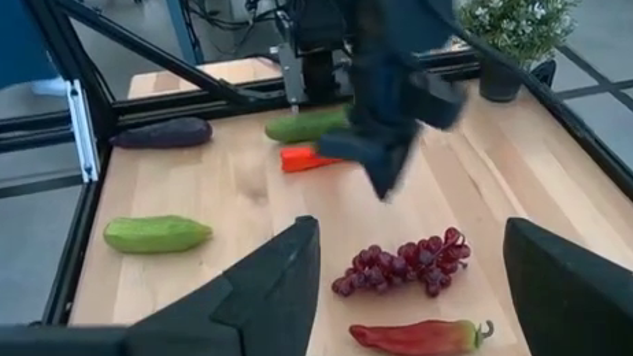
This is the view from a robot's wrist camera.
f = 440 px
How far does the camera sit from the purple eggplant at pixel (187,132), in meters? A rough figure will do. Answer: The distance from the camera to the purple eggplant at pixel (187,132) is 0.69 meters.
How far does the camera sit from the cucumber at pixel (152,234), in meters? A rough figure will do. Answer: The distance from the camera to the cucumber at pixel (152,234) is 0.53 meters.
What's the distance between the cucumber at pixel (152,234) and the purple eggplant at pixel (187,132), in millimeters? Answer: Between the cucumber at pixel (152,234) and the purple eggplant at pixel (187,132), the distance is 208 millimeters.
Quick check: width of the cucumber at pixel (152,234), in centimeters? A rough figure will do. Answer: The physical width of the cucumber at pixel (152,234) comes out to 4 centimeters.
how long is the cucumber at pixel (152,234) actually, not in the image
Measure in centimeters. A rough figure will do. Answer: The longest visible dimension of the cucumber at pixel (152,234) is 12 centimeters.
